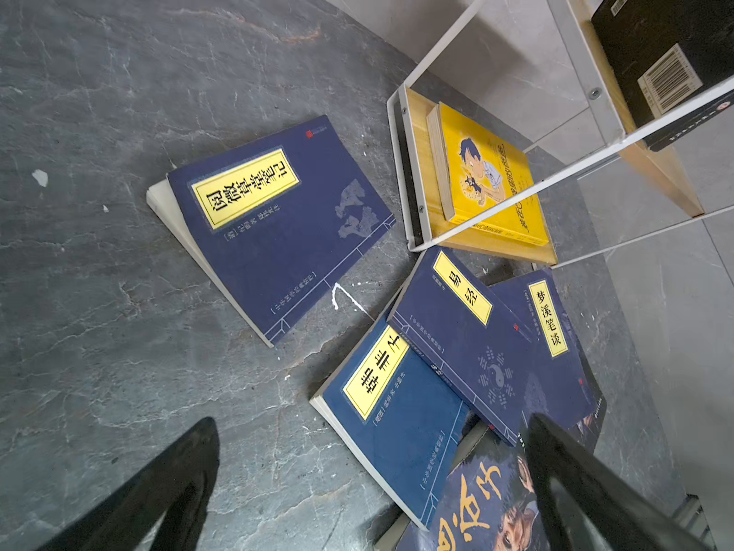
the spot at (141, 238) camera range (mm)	210
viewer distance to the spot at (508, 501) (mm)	308
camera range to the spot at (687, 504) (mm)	592
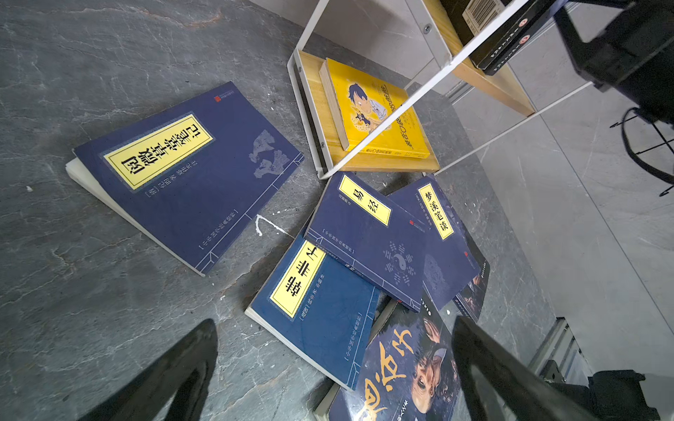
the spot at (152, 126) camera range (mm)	216
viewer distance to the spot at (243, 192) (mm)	260
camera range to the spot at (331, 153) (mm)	327
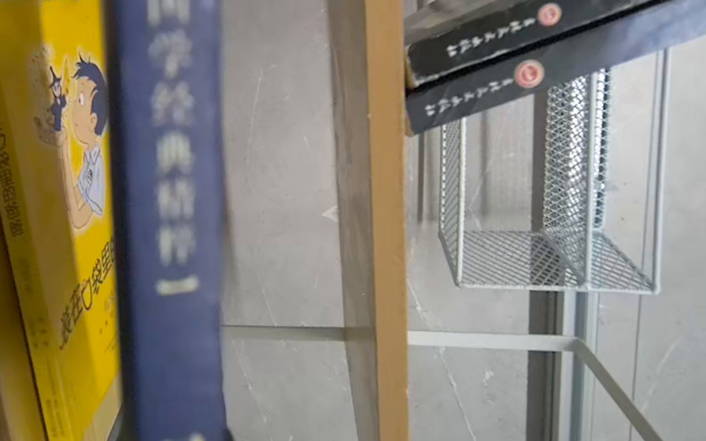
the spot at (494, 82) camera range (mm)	191
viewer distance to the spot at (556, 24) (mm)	186
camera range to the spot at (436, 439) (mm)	667
